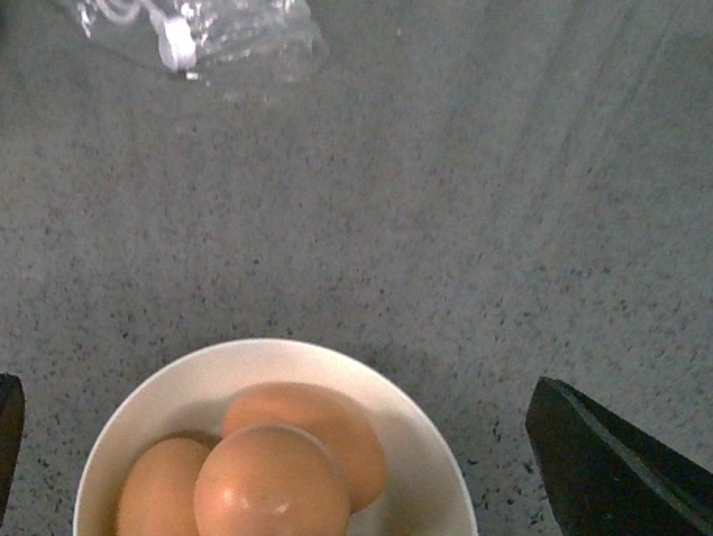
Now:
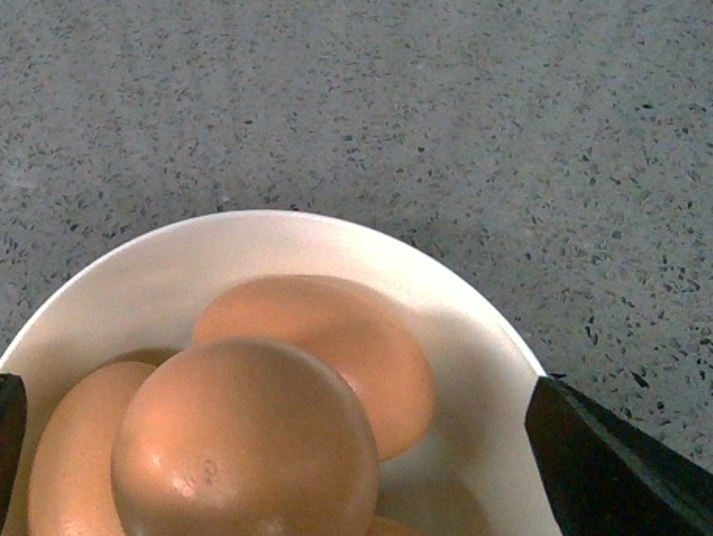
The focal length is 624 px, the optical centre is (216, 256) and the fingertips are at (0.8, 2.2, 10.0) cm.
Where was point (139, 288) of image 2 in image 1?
[186, 388]
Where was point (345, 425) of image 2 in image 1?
[332, 479]
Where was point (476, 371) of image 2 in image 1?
[412, 455]
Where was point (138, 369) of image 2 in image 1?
[188, 443]
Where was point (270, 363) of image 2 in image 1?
[292, 441]
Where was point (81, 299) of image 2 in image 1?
[148, 396]
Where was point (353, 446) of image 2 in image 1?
[337, 491]
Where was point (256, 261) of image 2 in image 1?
[268, 372]
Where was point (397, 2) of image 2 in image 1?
[367, 175]
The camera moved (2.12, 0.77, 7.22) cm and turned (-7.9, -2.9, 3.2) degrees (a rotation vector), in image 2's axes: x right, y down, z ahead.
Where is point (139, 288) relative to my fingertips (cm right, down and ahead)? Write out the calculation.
Match in image 1: (186, 388)
Lens distortion: small
Without the rotation = (186, 388) rotated by (7.9, 2.9, -3.2) degrees = (223, 301)
Disparity in x = 223 - 139 = 84 px
Pixels from centre = 223 - 216 = 7 px
Depth = (focal length · move right - pixels from centre · move ahead) / disparity = (624 · 2.12 - 7 · 7.22) / 84 = (1322.88 - 50.54) / 84 = 1272.34 / 84 = 15.1 cm
Right of the camera = (x - centre x) · depth / focal length = (139 - 216) · 15.1 / 624 = -1.9 cm
Down from the camera = (y - centre y) · depth / focal length = (288 - 256) · 15.1 / 624 = 0.8 cm
Offset = (right, down, depth) - fingertips = (-1.9, 0.8, 15.1) - (0.8, 2.2, 10.0) = (-2.7, -1.4, 5.1) cm
Would closing now pinch that exact spot? no
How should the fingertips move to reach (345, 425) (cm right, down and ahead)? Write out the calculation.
Match in image 1: (332, 479)
Lens distortion: small
Without the rotation = (332, 479) rotated by (7.9, 2.9, -3.2) degrees = (370, 380)
Disparity in y = 380 - 425 = -45 px
Pixels from centre = 380 - 256 = 124 px
Depth = (focal length · move down - pixels from centre · move ahead) / disparity = (624 · 0.77 - 124 · 7.22) / (-45) = (480.48 - 895.28) / (-45) = -414.8 / (-45) = 9.2 cm
Right of the camera = (x - centre x) · depth / focal length = (345 - 216) · 9.2 / 624 = 1.9 cm
Down from the camera = (y - centre y) · depth / focal length = (425 - 256) · 9.2 / 624 = 2.5 cm
Offset = (right, down, depth) - fingertips = (1.9, 2.5, 9.2) - (0.8, 2.2, 10.0) = (1.1, 0.3, -0.8) cm
Would closing now pinch that exact spot? yes
